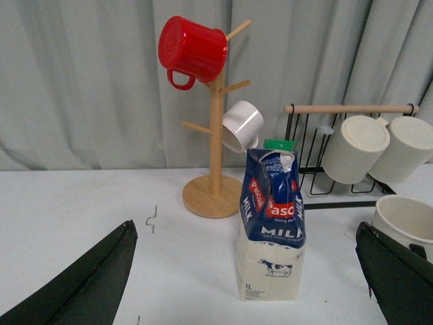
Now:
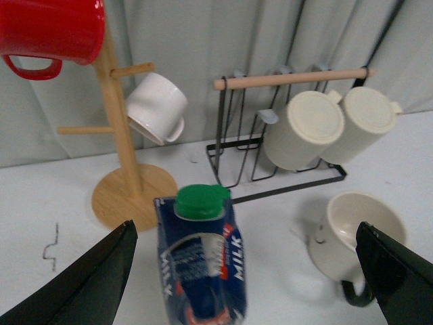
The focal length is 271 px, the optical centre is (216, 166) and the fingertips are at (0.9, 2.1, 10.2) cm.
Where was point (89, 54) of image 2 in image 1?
[212, 76]
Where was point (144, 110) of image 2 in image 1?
[234, 122]
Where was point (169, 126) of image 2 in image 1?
[249, 138]
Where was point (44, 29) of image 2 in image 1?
[195, 56]
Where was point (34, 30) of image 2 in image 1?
[191, 56]
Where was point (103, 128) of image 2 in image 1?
[206, 129]
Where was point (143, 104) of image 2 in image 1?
[234, 118]
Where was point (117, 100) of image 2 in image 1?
[219, 110]
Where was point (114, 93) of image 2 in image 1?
[218, 105]
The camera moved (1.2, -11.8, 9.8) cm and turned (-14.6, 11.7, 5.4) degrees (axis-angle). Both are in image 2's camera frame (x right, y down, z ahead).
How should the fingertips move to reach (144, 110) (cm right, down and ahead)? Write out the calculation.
In image 1: (234, 122)
Lens distortion: small
Without the rotation = (234, 122) rotated by (14.6, -11.7, -5.4) degrees = (169, 46)
Shift in y = 46 - 110 = -64 px
Pixels from centre = 46 - 166 = -120 px
Depth = (focal length * move down - pixels from centre * move ahead) / shift = (271 * (-11.8) - (-120) * 9.8) / (-64) = (-3197.8 - (-1176)) / (-64) = -2021.8 / (-64) = 31.6 cm
Right of the camera = (x - centre x) * depth / focal length = (144 - 216) * 31.6 / 271 = -8.4 cm
Down from the camera = (y - centre y) * depth / focal length = (110 - 166) * 31.6 / 271 = -6.5 cm
From the fingertips = (right, down, depth) - fingertips = (-8.4, -6.5, 31.6) - (0.9, 2.1, 10.2) = (-9.3, -8.6, 21.4) cm
Between the fingers? no
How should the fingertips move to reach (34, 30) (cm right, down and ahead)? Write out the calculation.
In image 1: (191, 56)
Lens distortion: small
Without the rotation = (191, 56) rotated by (14.6, -11.7, -5.4) degrees = (108, -38)
Shift in x = 108 - 34 = 74 px
Pixels from centre = 108 - 216 = -108 px
Depth = (focal length * move right - pixels from centre * move ahead) / shift = (271 * 1.2 - (-108) * 9.8) / 74 = (325.2 - (-1058.4)) / 74 = 1383.6 / 74 = 18.7 cm
Right of the camera ≈ -12.7 cm
Down from the camera ≈ -9.6 cm
From the fingertips = (right, down, depth) - fingertips = (-12.7, -9.6, 18.7) - (0.9, 2.1, 10.2) = (-13.6, -11.7, 8.5) cm
Between the fingers? no
